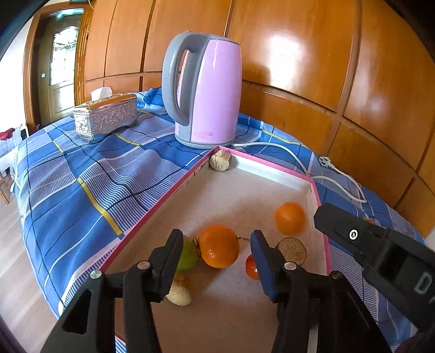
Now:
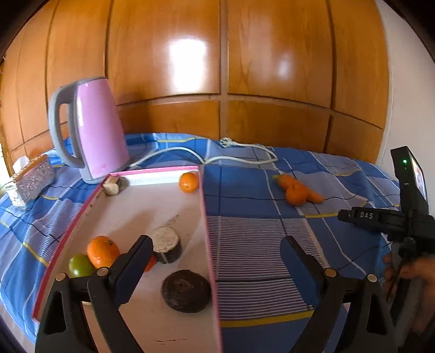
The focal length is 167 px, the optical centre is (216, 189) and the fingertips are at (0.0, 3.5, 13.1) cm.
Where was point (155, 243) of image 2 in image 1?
[287, 254]
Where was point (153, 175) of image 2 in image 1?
[267, 168]
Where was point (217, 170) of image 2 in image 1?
[323, 190]
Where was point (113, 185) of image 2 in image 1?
[223, 161]
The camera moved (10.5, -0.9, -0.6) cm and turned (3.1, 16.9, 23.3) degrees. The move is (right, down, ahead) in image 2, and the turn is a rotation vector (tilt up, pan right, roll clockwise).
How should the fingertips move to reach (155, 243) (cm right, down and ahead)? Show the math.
In image 1: (287, 254)
Lens distortion: too large to triangulate
Depth ~ 15.6 cm
Right of the camera ~ -6.2 cm
Down from the camera ~ 5.5 cm
From the fingertips = (right, down, depth) - fingertips = (-6.2, 5.5, 15.6) - (0.0, 3.5, 13.1) = (-6.2, 2.0, 2.5) cm
Is that point where the fingertips would close? no
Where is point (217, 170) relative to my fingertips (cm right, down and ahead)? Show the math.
In image 1: (323, 190)
Lens distortion: too large to triangulate
Depth ~ 33.4 cm
Right of the camera = (x - centre x) * depth / focal length = (217 - 216) * 33.4 / 167 = 0.2 cm
Down from the camera = (y - centre y) * depth / focal length = (170 - 189) * 33.4 / 167 = -3.8 cm
From the fingertips = (right, down, depth) - fingertips = (0.2, -3.8, 33.4) - (0.0, 3.5, 13.1) = (0.2, -7.3, 20.3) cm
Is that point where the fingertips would close? no
